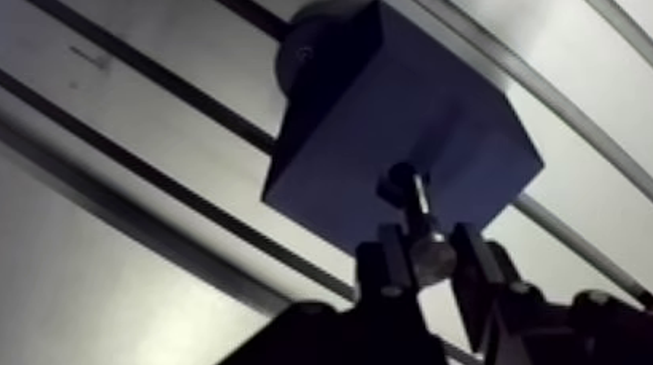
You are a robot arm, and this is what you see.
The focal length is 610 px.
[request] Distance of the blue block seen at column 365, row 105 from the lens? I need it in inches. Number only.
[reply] 8.0
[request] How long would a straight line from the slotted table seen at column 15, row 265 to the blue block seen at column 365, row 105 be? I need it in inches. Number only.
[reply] 9.4
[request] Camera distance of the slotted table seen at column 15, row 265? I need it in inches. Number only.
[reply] 12.6
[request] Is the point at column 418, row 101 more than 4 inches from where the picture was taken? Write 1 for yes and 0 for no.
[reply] 1
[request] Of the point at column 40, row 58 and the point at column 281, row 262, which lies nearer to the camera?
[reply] point at column 40, row 58
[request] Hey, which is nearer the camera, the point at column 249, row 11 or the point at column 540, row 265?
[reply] point at column 249, row 11
